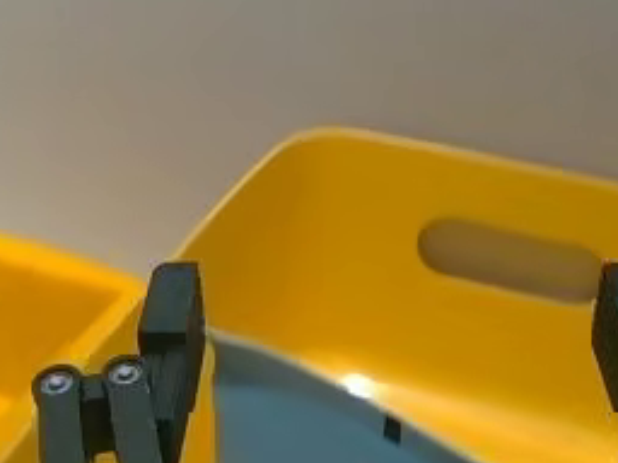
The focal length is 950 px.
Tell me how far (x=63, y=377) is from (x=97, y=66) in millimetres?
305

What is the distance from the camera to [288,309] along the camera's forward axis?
425 mm

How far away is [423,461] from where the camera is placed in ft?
0.516

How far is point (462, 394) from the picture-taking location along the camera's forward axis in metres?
0.434

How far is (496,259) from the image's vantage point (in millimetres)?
414

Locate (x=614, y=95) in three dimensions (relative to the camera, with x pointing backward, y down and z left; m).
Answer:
(-0.366, -0.054, -0.120)

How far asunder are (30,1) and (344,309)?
0.660 feet

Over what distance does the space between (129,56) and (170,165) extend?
5.5cm

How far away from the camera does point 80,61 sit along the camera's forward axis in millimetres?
436

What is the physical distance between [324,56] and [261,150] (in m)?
0.056

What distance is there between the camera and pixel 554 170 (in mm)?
388

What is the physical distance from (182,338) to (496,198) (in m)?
0.257

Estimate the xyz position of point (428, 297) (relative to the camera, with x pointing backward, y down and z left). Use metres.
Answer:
(-0.422, 0.028, -0.052)

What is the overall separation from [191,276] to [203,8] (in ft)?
0.853

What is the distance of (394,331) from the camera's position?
434 millimetres

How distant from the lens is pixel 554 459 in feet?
1.362

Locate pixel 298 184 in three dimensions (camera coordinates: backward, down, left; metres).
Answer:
(-0.396, -0.020, 0.004)

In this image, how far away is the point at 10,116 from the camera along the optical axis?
0.464 meters
